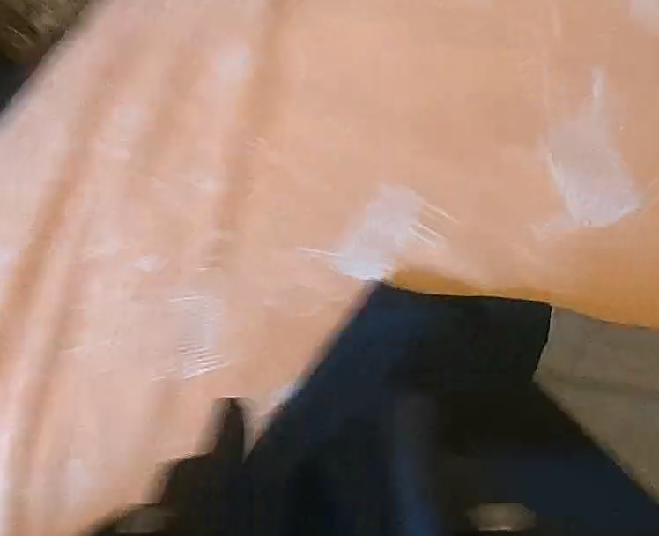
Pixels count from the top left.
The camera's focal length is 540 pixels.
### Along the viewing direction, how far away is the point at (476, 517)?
The point at (476, 517) sits about 7 centimetres away.

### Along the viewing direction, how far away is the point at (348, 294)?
The point at (348, 294) sits about 15 centimetres away.

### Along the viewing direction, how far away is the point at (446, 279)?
The point at (446, 279) sits about 14 centimetres away.

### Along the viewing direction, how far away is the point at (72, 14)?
The point at (72, 14) sits about 121 centimetres away.

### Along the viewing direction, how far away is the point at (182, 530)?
The point at (182, 530) sits about 7 centimetres away.

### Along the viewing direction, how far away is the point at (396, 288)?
The point at (396, 288) sits about 14 centimetres away.

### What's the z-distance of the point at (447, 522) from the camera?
7 centimetres from the camera.

